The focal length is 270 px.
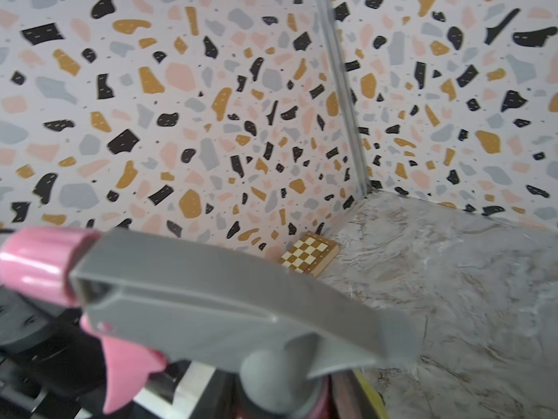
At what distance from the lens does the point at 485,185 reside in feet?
2.153

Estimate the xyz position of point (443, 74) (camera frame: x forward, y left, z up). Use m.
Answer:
(0.598, -0.367, 0.281)

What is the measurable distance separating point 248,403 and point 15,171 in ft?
2.000

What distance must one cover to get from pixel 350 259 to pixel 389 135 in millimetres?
358

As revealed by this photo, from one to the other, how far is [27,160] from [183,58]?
1.111 feet

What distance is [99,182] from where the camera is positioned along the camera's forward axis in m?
0.545

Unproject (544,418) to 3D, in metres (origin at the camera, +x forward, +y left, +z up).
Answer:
(0.376, -0.374, -0.275)

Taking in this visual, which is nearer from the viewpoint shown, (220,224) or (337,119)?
(220,224)

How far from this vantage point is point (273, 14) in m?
0.657

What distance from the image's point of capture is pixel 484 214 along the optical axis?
697mm

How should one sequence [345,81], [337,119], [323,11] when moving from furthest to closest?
[337,119]
[345,81]
[323,11]

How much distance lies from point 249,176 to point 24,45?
0.470 m

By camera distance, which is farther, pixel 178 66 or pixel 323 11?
pixel 323 11

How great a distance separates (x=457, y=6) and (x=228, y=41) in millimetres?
470

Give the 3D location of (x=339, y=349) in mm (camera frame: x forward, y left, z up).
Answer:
(62, -14, -30)

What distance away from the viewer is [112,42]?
0.510 m

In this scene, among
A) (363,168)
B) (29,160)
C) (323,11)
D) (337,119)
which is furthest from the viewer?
(363,168)

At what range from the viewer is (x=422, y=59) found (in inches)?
24.15

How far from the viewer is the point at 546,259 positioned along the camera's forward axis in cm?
53.8

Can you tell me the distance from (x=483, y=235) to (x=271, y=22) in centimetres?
69.7

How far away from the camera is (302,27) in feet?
2.308

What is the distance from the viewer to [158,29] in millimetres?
543

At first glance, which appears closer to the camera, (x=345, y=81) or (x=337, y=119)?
(x=345, y=81)
